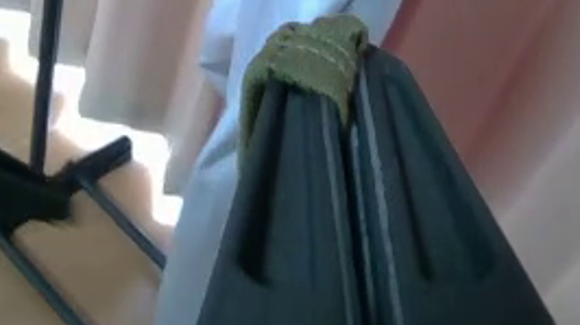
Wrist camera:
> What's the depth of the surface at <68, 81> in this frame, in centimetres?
121.1 centimetres.
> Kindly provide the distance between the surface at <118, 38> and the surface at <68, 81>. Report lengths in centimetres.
21.9 centimetres.
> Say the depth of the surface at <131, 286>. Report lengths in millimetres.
1021 millimetres.
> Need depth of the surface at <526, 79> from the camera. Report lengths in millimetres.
726 millimetres.
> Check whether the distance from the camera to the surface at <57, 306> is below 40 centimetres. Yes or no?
No.
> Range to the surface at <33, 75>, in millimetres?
1220 millimetres.
